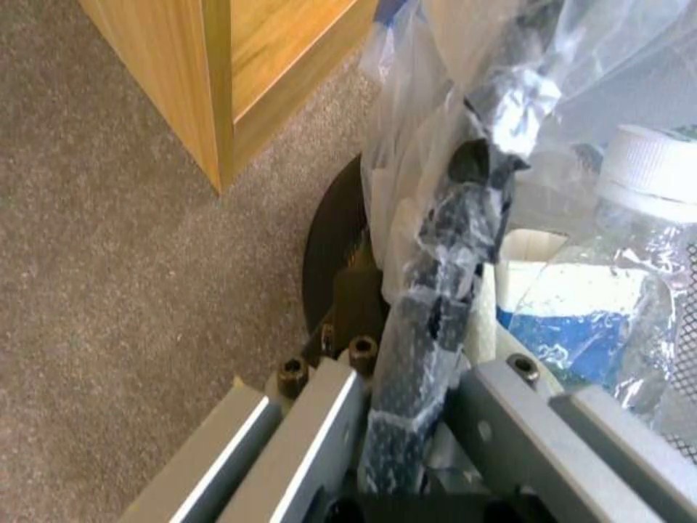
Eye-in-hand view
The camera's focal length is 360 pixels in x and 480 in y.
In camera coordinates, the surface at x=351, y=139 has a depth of 38.1 centimetres.
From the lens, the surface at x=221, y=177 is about 30.3 centimetres away.
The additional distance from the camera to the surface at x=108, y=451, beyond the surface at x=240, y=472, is 21.7 centimetres.
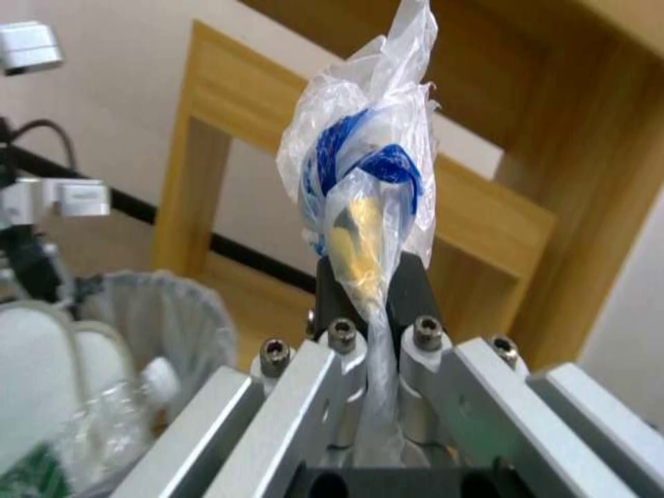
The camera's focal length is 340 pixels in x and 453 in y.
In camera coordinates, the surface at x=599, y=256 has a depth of 55.8 centimetres.
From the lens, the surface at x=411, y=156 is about 12.5 centimetres away.
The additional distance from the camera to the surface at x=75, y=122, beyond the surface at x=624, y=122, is 49.6 centimetres.
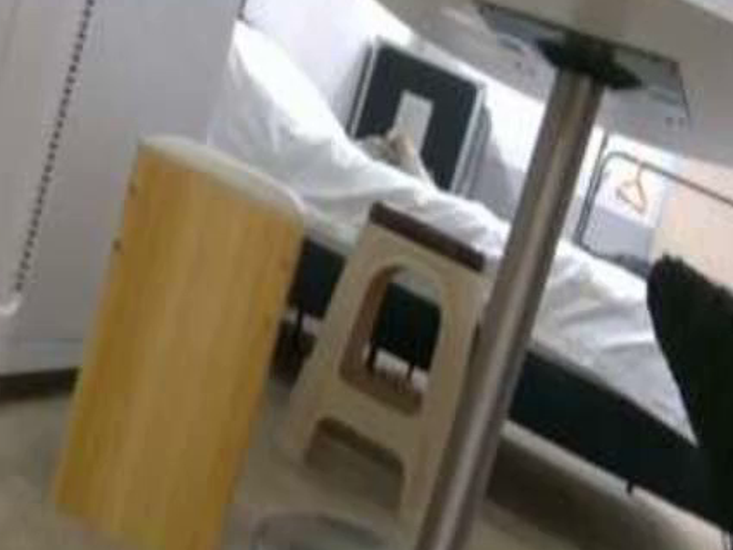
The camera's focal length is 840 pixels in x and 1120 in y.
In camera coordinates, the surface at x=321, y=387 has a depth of 196.0 centimetres.
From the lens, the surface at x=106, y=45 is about 136.8 centimetres away.
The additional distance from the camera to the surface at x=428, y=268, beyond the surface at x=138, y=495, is 82.7 centimetres.
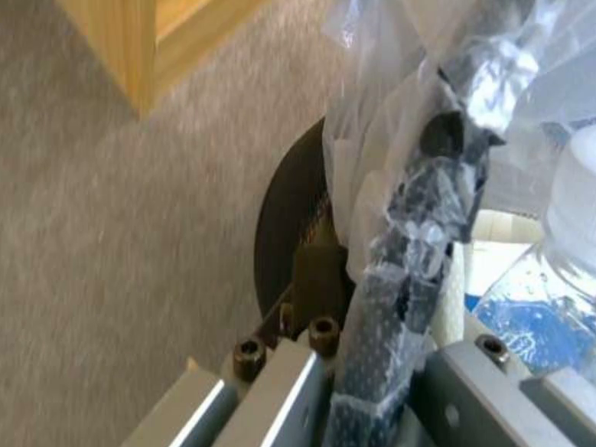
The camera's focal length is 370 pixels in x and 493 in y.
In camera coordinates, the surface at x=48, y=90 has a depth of 37.3 centimetres.
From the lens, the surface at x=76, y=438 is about 32.7 centimetres away.
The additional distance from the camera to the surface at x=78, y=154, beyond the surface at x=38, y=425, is 5.3 centimetres.
